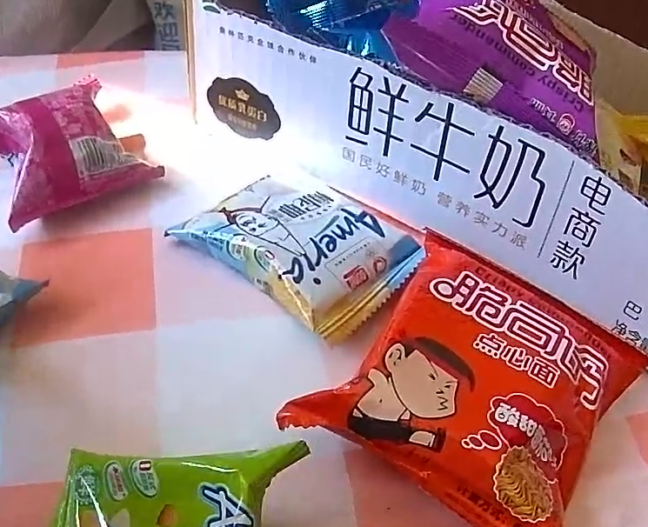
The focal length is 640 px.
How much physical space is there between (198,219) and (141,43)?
0.627m

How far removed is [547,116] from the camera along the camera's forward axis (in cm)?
21.9

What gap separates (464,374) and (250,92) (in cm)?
16.2

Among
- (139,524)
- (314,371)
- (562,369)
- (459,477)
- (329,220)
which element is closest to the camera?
(139,524)

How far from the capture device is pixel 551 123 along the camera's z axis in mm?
215

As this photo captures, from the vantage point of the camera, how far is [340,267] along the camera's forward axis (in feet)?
0.760

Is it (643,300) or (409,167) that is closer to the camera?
(643,300)

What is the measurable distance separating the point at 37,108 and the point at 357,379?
0.188 meters

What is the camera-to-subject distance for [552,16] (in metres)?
0.253

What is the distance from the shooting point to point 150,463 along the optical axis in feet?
0.434

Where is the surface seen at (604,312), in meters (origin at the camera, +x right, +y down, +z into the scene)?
(0.108, 0.014, 0.232)

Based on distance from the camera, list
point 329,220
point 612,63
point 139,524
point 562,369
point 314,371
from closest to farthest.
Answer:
point 139,524, point 562,369, point 314,371, point 329,220, point 612,63

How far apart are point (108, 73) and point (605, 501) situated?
339 millimetres

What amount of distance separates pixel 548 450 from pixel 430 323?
0.053 m

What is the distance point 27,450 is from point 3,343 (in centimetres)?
4.8

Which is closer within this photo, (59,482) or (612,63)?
(59,482)

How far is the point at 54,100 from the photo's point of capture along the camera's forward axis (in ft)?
0.887

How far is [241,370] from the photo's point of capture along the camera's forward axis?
0.706 feet

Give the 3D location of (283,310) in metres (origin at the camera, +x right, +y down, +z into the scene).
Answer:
(-0.015, 0.017, 0.236)

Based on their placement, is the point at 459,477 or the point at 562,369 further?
the point at 562,369

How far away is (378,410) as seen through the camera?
0.177m

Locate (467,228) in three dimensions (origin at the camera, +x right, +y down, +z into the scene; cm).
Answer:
(5.7, -1.5, 25.4)

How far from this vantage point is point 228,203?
25.4 centimetres
